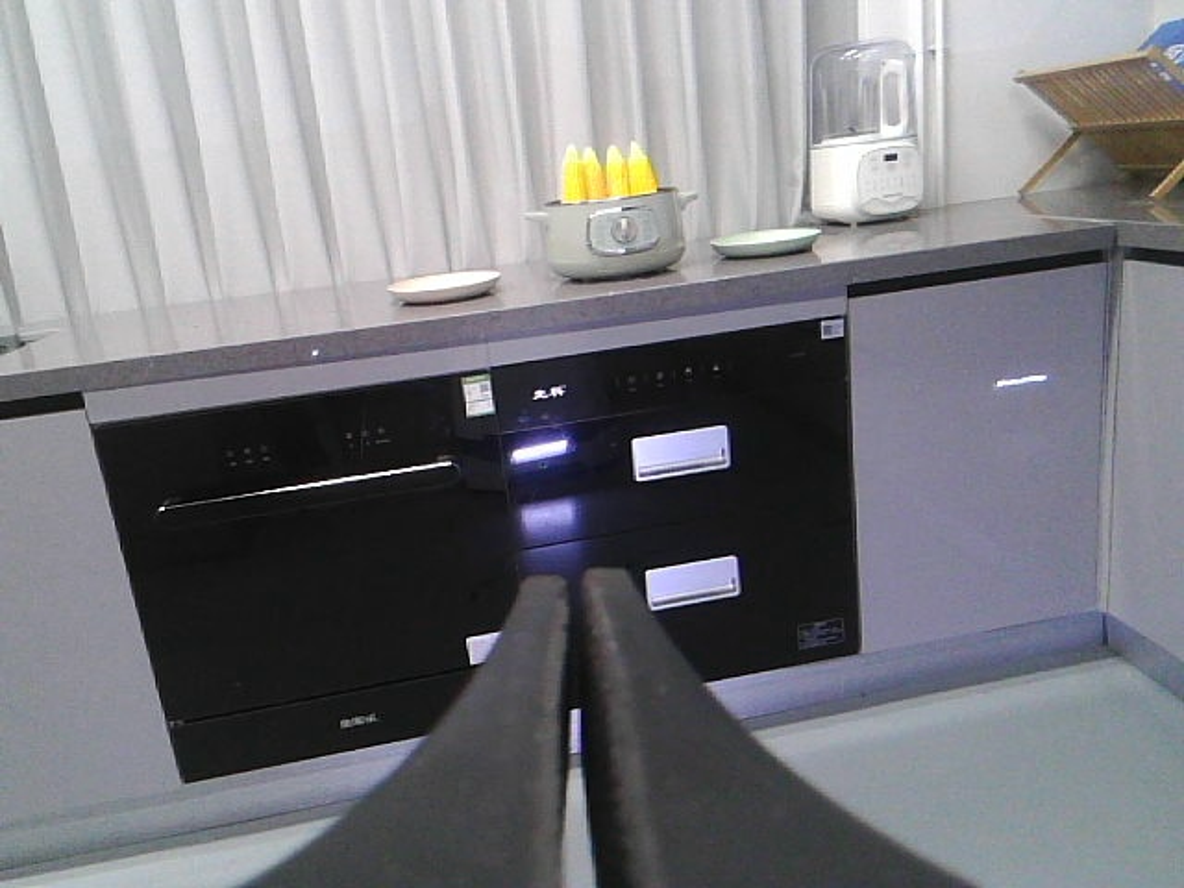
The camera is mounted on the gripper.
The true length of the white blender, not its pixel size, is 1 ft.
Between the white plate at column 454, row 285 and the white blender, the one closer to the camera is the white plate.
